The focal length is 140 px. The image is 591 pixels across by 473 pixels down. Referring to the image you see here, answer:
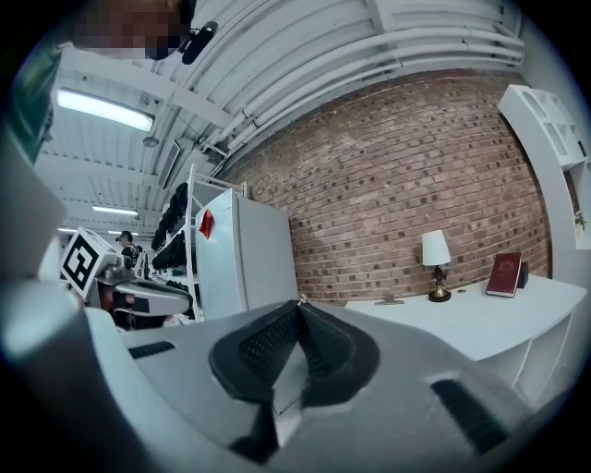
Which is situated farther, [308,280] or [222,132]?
[222,132]

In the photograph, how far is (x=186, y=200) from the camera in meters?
0.936

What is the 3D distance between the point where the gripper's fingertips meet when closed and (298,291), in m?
1.115

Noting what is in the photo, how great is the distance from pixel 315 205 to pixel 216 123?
1575 millimetres

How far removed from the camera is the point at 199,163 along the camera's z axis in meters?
1.685

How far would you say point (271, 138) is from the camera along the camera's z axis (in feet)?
4.778

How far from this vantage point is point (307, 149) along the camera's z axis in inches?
46.40

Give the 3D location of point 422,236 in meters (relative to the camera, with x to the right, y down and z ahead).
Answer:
(0.686, 0.023, 0.619)

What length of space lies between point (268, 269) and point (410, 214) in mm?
956

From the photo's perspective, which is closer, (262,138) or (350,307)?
(350,307)

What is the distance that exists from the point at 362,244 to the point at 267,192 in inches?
40.79

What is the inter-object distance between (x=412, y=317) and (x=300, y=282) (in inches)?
32.34

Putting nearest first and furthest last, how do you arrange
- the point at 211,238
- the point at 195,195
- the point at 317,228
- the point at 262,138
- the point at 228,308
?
the point at 228,308, the point at 211,238, the point at 317,228, the point at 195,195, the point at 262,138

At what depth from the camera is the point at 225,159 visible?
5.489 feet

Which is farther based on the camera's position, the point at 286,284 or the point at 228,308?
the point at 286,284

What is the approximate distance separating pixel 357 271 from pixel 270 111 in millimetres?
1638

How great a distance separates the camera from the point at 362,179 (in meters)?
0.916

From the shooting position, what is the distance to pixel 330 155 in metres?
1.058

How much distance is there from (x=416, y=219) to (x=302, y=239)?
2.750ft

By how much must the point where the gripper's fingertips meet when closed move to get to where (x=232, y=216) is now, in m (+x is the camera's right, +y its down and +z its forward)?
(-0.325, -0.130, 0.559)

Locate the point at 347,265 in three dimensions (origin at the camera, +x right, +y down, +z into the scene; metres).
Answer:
(0.350, 0.237, 0.937)

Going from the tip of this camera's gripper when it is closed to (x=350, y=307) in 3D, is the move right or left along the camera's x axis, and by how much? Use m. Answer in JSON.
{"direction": "right", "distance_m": 0.342}

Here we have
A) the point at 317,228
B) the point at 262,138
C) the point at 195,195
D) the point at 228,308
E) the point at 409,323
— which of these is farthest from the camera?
the point at 262,138

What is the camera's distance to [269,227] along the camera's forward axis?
3.016ft

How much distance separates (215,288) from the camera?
2.350 ft

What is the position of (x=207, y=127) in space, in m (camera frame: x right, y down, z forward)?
(-1.246, -1.431, 1.458)

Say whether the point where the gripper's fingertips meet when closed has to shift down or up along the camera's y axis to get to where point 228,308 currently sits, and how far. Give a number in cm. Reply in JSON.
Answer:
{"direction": "down", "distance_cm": 35.4}
